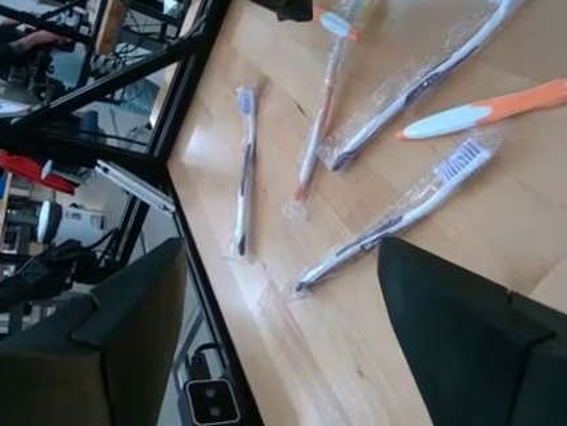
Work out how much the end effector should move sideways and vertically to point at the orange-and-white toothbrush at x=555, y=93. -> right 142 mm, up 23 mm
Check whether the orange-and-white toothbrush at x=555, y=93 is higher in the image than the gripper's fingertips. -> yes
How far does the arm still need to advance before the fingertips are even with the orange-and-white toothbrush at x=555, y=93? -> 119 mm
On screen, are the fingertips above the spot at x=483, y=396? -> yes
